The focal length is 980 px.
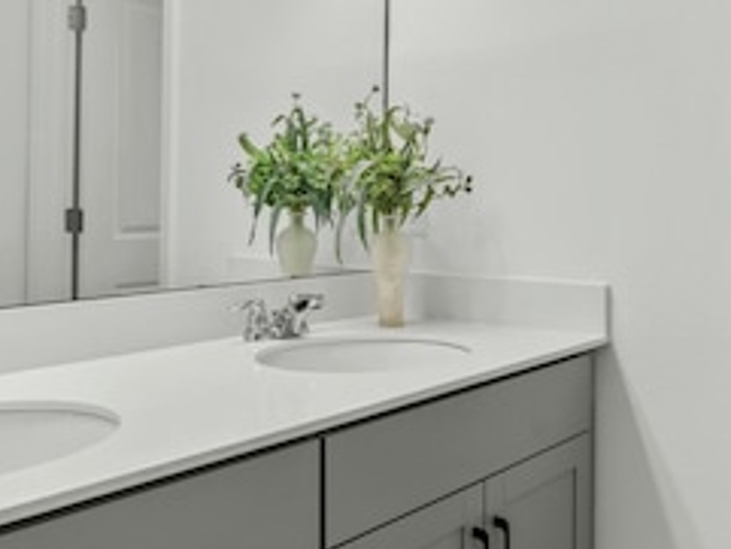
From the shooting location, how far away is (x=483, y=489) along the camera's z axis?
1.59 m

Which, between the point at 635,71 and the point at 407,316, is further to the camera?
the point at 407,316

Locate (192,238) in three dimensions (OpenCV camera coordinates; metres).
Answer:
(-0.33, -0.07, 1.86)

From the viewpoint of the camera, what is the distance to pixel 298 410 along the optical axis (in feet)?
4.22

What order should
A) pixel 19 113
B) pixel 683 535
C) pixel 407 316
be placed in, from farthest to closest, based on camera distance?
pixel 407 316 → pixel 683 535 → pixel 19 113

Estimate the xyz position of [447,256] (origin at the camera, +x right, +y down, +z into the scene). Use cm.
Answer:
(18, -4, 212)

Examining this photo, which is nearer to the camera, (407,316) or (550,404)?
(550,404)

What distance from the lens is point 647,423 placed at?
1.86 metres

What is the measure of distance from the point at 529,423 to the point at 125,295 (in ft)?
2.40

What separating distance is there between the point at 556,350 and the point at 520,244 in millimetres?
331

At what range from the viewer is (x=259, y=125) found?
1.99m

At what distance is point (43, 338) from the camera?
5.21ft

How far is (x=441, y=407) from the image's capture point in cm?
148

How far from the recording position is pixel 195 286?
186cm

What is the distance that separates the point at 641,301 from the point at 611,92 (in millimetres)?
402

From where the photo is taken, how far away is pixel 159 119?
1.78 meters

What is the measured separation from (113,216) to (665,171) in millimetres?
1000

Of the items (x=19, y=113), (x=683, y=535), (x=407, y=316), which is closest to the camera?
(x=19, y=113)

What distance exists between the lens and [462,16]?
205cm

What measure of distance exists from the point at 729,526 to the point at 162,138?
1.23m

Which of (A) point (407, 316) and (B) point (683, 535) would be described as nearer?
(B) point (683, 535)

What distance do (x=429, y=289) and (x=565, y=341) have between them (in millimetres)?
407

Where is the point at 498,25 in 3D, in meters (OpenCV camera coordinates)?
(0.28, -0.52, 1.99)
